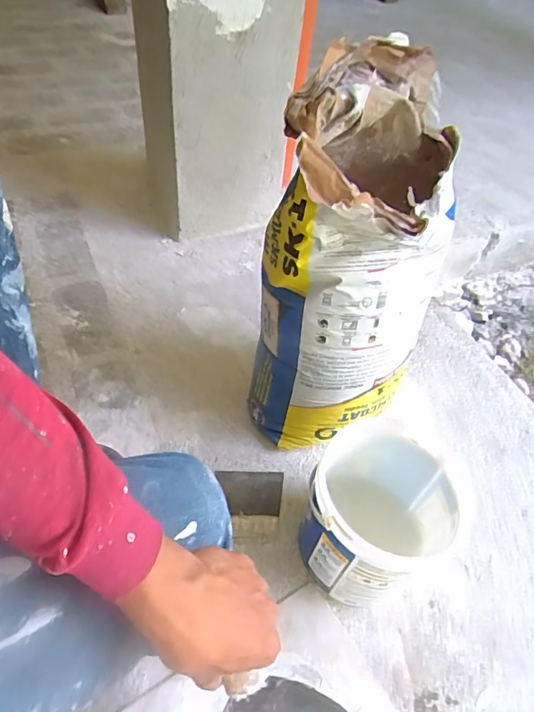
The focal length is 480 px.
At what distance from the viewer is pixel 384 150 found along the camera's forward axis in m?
0.564

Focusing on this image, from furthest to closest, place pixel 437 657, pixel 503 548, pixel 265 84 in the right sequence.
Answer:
pixel 265 84
pixel 503 548
pixel 437 657

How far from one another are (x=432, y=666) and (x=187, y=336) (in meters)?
0.620

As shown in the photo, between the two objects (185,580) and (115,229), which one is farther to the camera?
(115,229)

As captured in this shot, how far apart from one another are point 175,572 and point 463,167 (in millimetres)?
1223

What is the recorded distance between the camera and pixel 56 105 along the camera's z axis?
141.5 centimetres

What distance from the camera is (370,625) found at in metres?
0.612

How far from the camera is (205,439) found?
0.762 m

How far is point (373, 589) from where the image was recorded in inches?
21.72

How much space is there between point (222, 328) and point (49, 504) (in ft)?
2.094

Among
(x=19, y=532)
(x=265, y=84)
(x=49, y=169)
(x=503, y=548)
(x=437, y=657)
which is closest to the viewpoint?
(x=19, y=532)

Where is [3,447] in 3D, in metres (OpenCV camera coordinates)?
(-0.152, 0.053, 0.277)

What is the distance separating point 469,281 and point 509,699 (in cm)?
93.5

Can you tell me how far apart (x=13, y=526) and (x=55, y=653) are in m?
0.104

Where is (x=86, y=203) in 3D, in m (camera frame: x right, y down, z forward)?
(-0.428, -0.361, 1.131)

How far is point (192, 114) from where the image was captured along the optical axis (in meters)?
0.879

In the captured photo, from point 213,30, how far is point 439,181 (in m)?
0.490

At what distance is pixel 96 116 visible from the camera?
136.5 centimetres

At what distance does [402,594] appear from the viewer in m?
0.634

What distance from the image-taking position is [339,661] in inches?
22.52

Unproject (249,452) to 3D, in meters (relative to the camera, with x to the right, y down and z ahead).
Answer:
(-0.027, 0.154, 0.762)

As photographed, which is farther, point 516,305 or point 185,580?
point 516,305
